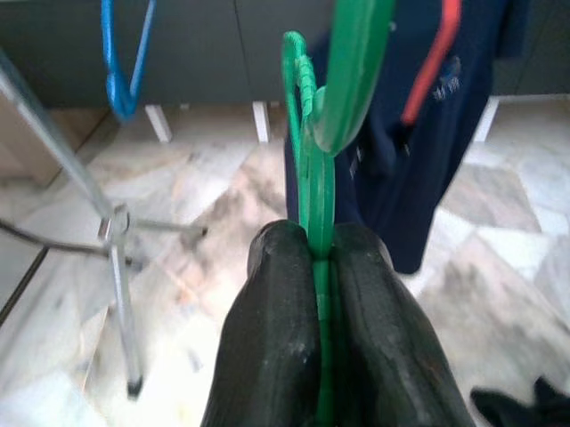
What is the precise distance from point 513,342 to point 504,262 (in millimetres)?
207

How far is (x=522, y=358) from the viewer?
2.429 feet

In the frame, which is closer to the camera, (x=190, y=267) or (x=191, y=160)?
(x=190, y=267)

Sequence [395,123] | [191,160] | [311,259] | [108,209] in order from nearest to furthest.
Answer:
[311,259]
[395,123]
[108,209]
[191,160]

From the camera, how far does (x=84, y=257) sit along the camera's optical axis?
1021mm

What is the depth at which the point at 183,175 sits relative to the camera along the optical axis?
1225 millimetres

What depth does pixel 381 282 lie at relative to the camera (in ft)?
0.216

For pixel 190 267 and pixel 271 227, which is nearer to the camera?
pixel 271 227

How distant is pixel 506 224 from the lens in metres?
0.964

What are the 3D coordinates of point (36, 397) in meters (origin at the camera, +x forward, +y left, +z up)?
(0.779, 0.551, -0.401)

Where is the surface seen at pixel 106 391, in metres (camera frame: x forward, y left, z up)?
(0.771, 0.396, -0.386)

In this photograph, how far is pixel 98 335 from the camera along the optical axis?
85.7 cm

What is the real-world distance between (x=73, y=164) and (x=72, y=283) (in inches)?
19.65

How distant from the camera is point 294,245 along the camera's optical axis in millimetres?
77

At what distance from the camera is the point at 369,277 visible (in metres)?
0.067

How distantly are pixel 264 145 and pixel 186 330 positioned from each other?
70.2 cm

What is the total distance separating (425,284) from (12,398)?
96.7cm
